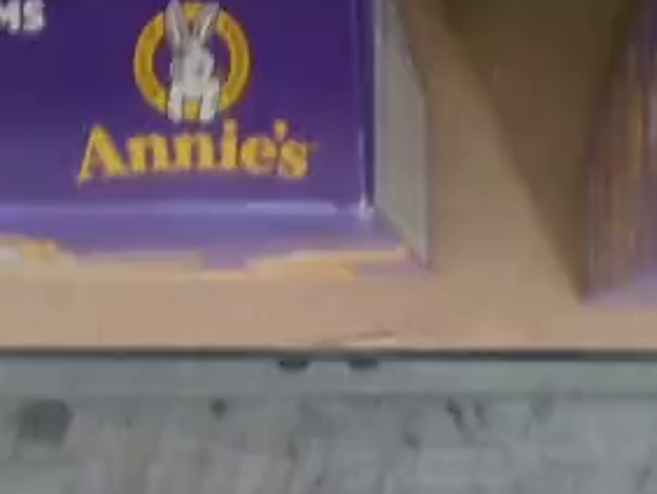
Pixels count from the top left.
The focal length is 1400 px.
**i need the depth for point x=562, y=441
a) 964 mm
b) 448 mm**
b) 448 mm

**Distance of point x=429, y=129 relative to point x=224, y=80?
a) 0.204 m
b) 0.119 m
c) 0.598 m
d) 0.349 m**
a) 0.204 m

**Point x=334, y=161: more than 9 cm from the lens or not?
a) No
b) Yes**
b) Yes

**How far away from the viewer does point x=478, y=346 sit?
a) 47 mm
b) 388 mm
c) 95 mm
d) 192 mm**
b) 388 mm

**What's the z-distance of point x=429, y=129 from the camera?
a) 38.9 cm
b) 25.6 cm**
a) 38.9 cm

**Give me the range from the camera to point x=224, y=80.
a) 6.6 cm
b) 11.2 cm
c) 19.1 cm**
c) 19.1 cm

